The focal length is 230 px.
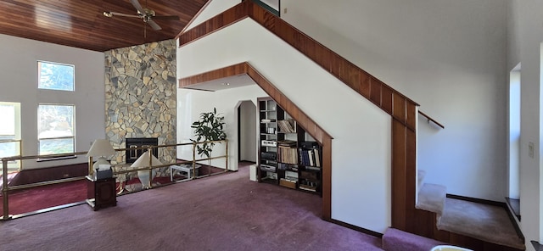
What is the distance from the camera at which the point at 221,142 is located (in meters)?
6.33

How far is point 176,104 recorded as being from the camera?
735 centimetres

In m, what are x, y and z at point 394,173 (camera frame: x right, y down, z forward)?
(1.38, 0.54, 2.64)

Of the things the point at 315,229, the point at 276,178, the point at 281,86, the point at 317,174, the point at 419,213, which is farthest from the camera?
the point at 276,178

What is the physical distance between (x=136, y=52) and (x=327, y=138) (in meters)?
7.24

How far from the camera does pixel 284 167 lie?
493cm

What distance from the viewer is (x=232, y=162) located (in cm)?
625

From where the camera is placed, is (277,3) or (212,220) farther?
(277,3)

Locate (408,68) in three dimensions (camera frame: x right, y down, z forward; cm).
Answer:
(213, -89, 364)

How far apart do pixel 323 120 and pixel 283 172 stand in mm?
2204

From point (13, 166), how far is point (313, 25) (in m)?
8.65

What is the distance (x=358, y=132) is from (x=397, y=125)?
17.3 inches

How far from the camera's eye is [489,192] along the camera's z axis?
3129 millimetres

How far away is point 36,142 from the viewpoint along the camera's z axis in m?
6.64

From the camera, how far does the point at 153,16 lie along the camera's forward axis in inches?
162

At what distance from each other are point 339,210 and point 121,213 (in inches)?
123

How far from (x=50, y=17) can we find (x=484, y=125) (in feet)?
28.8

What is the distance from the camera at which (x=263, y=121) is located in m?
5.27

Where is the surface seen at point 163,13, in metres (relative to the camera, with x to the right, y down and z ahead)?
(-2.80, -2.91, 6.07)

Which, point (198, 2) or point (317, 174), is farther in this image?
point (198, 2)

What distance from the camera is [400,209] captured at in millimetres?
2609

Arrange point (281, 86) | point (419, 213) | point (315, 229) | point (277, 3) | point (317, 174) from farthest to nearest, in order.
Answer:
1. point (277, 3)
2. point (317, 174)
3. point (281, 86)
4. point (315, 229)
5. point (419, 213)
